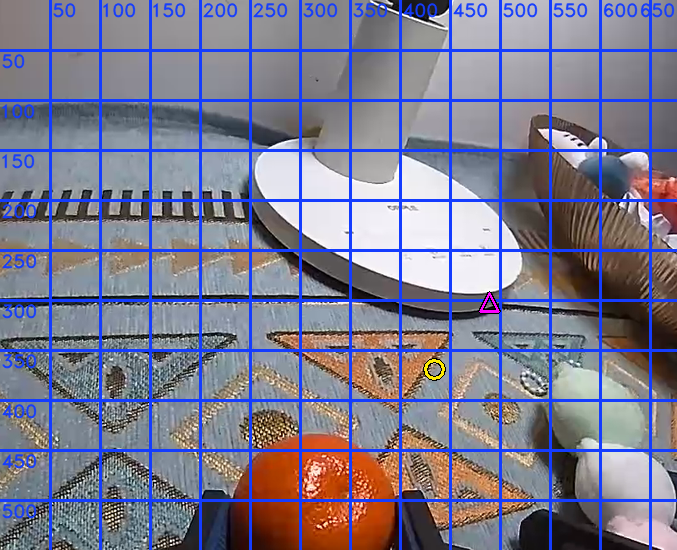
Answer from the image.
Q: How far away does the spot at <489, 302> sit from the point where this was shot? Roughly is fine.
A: 25 cm
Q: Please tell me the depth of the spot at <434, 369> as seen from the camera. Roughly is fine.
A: 21 cm
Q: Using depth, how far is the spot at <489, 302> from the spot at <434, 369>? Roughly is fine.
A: 6 cm
